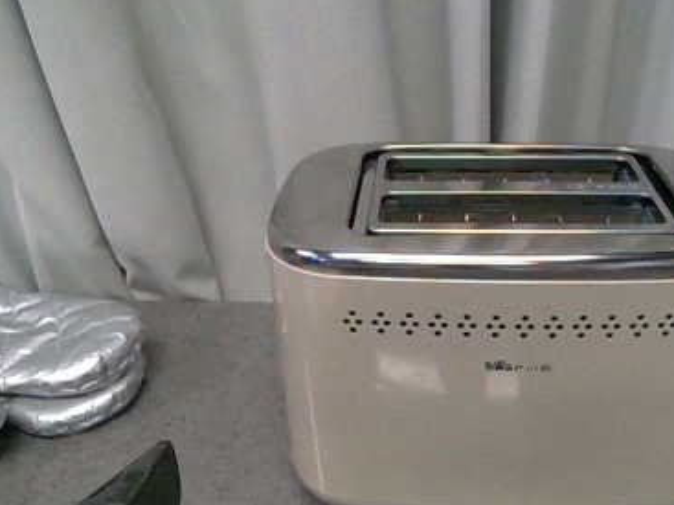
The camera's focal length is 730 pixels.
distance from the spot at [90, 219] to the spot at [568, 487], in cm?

43.2 cm

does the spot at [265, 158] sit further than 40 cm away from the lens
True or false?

True

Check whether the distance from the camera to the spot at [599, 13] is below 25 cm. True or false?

False

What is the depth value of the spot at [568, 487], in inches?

14.8 in

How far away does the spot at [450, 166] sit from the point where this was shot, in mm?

431 mm

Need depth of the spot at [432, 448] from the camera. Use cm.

37.3 cm

